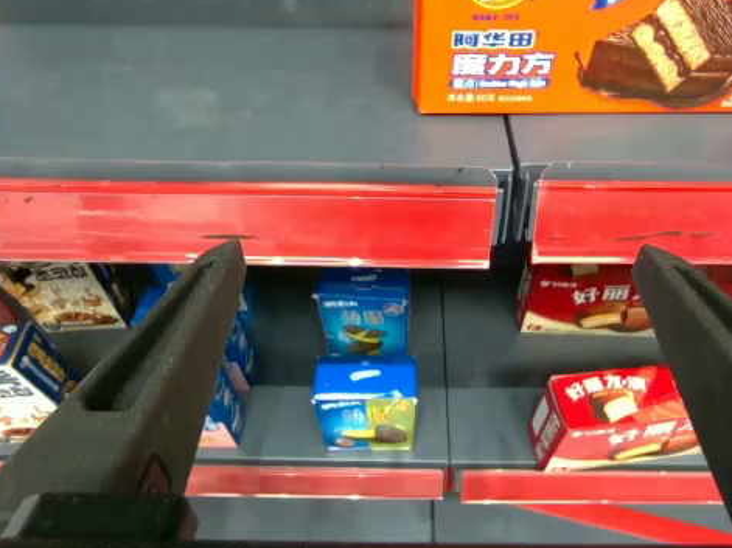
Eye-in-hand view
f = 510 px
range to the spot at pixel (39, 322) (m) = 0.659
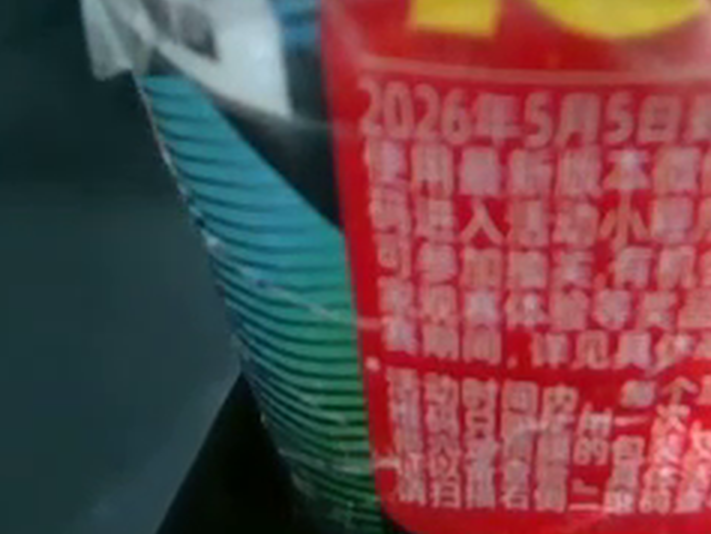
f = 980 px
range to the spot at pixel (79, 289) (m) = 0.296
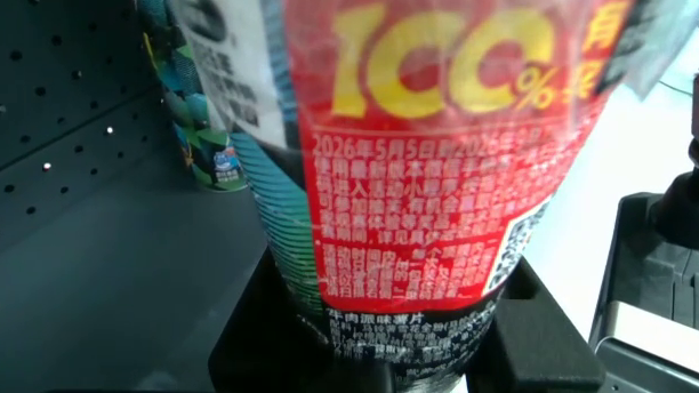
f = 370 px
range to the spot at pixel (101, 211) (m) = 0.294
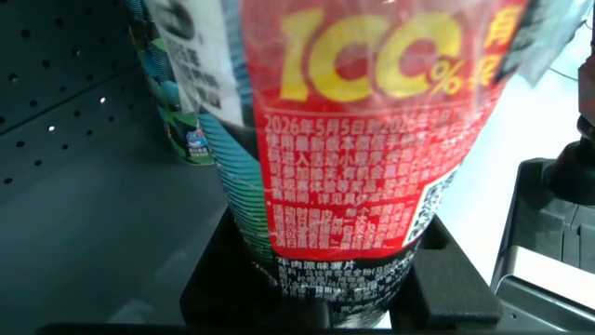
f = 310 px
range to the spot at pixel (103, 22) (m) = 0.261
